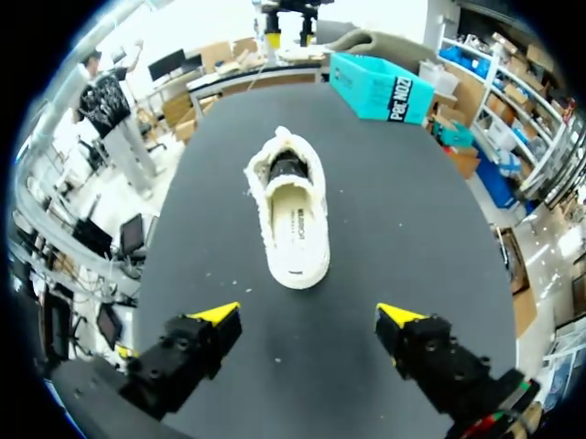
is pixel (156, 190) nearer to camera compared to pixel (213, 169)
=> no
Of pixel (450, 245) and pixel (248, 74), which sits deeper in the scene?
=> pixel (248, 74)
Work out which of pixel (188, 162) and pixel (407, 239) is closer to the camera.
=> pixel (407, 239)
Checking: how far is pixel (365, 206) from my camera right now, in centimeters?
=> about 29.4 centimetres
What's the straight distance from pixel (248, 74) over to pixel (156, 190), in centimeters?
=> about 137.8 centimetres
